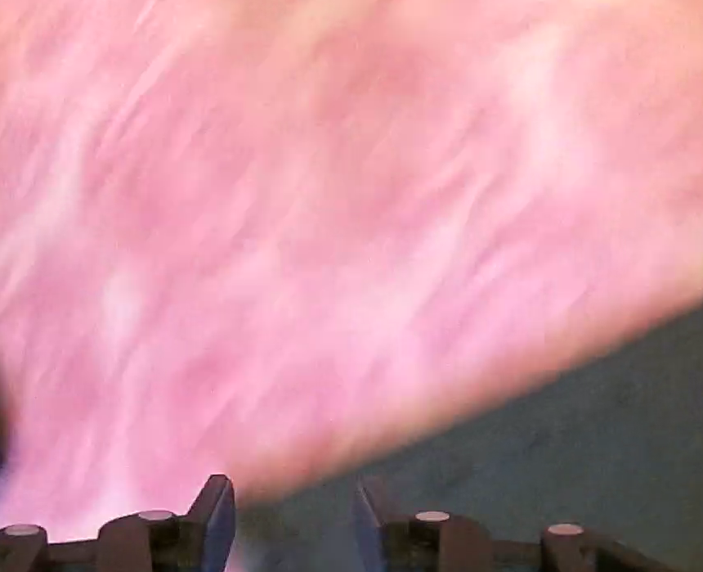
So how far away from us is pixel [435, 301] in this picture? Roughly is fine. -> The camera is 10 in from pixel [435, 301].
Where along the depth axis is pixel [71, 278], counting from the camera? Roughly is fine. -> Maybe 11 in.
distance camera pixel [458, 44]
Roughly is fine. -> 12 in or so.
